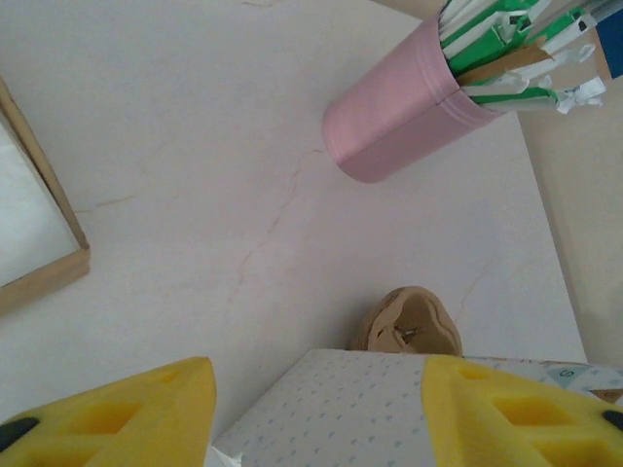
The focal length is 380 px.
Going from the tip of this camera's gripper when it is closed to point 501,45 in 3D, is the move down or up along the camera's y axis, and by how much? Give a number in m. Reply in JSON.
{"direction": "up", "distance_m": 0.155}

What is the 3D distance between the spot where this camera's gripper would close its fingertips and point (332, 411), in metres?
0.156

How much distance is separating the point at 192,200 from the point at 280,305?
4.58 inches

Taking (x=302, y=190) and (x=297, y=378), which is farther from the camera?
(x=302, y=190)

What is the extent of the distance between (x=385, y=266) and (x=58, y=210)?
0.984ft

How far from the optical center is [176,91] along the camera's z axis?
331 mm

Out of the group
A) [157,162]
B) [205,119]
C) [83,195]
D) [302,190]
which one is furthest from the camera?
[302,190]

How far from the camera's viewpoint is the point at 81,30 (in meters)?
0.300

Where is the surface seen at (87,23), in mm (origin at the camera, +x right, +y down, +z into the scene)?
(-180, -168, 304)

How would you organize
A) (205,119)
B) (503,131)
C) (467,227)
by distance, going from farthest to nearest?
(503,131)
(467,227)
(205,119)

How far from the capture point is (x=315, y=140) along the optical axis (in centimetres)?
40.3

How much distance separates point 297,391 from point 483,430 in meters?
0.232

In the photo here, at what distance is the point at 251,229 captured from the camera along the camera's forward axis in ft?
1.110

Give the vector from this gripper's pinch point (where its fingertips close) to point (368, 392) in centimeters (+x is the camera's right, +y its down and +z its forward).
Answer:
(3.2, 6.1, 13.5)

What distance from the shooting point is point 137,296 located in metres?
0.276

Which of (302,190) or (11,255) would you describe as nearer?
(11,255)

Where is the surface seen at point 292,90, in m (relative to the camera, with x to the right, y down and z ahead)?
(-0.021, -0.149, 0.402)

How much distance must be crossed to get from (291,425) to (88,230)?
7.62 inches

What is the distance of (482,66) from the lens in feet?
0.886

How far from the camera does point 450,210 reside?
0.496m

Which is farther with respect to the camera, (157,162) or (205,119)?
(205,119)

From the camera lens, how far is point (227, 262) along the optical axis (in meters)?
0.319

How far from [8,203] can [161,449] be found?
23.4 centimetres

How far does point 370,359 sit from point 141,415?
0.217 metres

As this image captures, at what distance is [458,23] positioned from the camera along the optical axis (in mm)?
267

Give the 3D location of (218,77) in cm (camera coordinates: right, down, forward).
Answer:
(-8.8, -14.6, 35.7)

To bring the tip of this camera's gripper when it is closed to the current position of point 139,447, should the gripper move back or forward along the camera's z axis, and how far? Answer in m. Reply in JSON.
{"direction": "back", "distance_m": 0.036}
